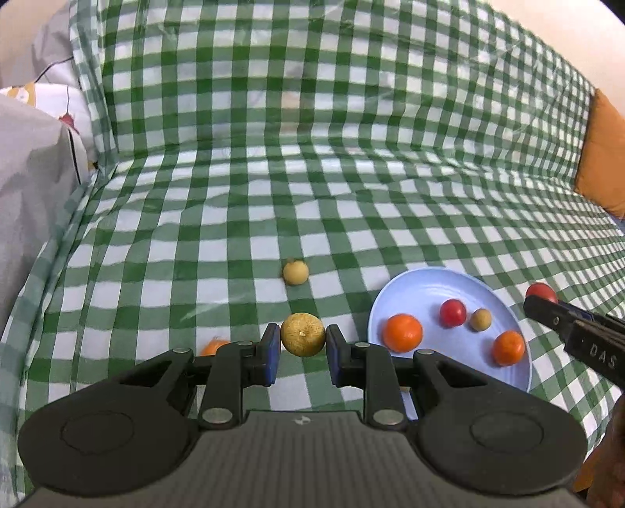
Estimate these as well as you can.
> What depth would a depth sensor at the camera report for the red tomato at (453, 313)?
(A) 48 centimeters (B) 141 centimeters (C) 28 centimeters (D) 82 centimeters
(C)
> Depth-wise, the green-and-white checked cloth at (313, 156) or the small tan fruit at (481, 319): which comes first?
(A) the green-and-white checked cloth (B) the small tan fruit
(B)
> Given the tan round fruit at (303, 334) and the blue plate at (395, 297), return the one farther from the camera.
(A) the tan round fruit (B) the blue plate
(B)
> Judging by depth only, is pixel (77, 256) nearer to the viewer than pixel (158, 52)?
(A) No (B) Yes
(B)
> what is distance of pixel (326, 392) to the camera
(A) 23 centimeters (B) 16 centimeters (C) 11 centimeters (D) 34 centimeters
(A)
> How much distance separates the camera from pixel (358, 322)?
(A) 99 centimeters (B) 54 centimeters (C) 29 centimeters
(C)
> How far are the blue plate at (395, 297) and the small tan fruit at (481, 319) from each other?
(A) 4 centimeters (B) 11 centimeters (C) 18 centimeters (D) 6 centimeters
(B)
